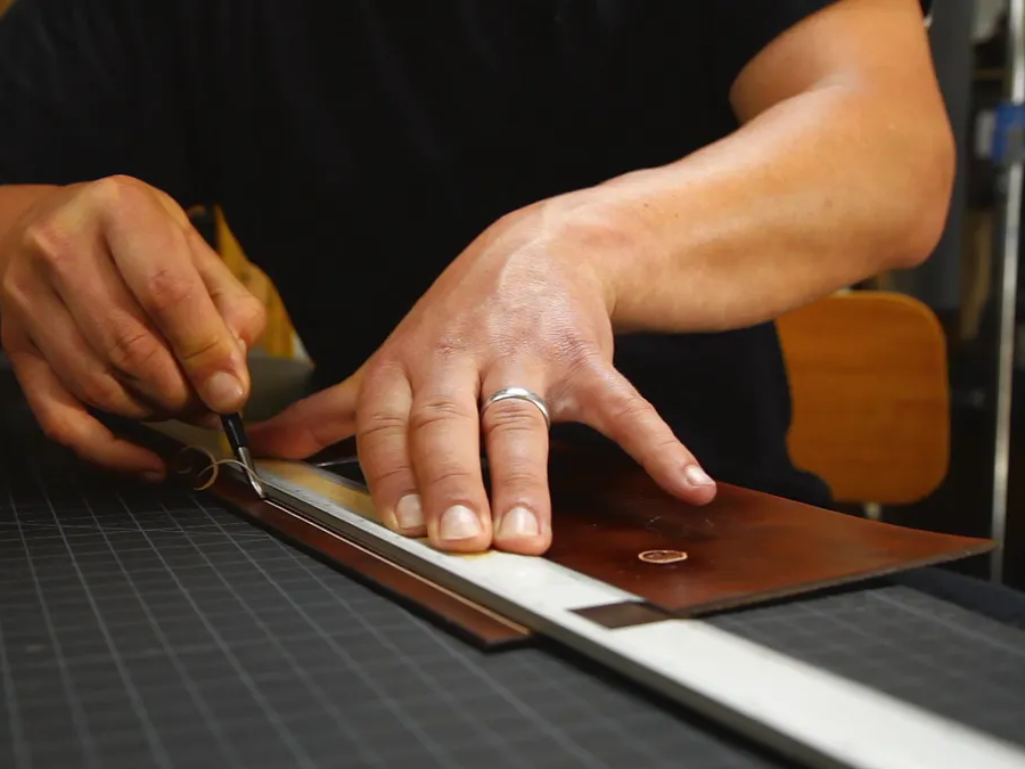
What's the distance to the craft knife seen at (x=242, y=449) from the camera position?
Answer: Approx. 62.2 centimetres.
